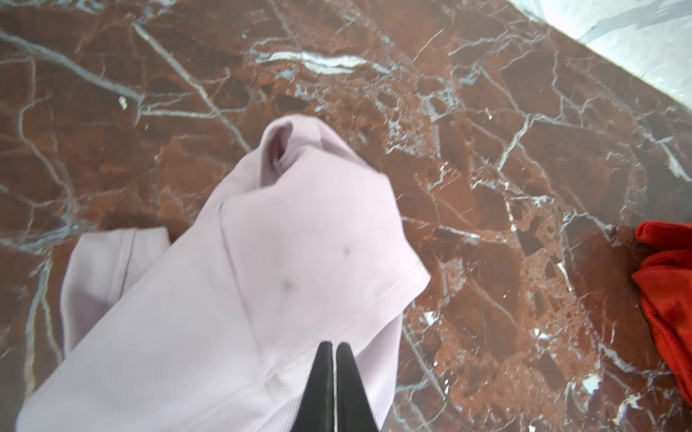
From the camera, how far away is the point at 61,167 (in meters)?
0.163

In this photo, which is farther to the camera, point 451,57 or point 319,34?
point 451,57

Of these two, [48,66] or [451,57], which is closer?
[48,66]

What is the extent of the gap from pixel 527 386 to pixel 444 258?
125mm

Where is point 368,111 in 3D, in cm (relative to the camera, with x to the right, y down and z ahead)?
(2.0, -9.0, 23.2)

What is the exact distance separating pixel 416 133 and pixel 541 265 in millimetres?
171

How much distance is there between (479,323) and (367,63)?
243mm

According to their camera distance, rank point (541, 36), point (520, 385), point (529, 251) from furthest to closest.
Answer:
point (541, 36) > point (529, 251) > point (520, 385)

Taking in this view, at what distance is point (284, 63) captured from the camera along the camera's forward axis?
21.8 centimetres

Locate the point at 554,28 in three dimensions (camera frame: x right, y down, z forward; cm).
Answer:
(26.1, -22.1, 32.3)

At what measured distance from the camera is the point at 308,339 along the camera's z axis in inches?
5.62

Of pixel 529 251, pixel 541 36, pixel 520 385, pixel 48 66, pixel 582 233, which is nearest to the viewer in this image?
pixel 48 66

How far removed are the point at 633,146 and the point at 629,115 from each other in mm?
40

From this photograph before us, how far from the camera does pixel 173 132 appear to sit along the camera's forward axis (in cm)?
18.5

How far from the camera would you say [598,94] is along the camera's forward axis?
322 millimetres

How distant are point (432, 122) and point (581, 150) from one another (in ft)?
0.629

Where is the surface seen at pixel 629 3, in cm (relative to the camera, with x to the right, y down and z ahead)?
(34.3, -24.2, 31.5)

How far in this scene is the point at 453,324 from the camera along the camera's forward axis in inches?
8.55

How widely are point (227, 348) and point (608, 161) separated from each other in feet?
1.395

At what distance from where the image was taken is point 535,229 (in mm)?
258

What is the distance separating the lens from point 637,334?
0.880 feet

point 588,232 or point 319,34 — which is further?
point 588,232

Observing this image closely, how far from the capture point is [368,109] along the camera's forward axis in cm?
23.2
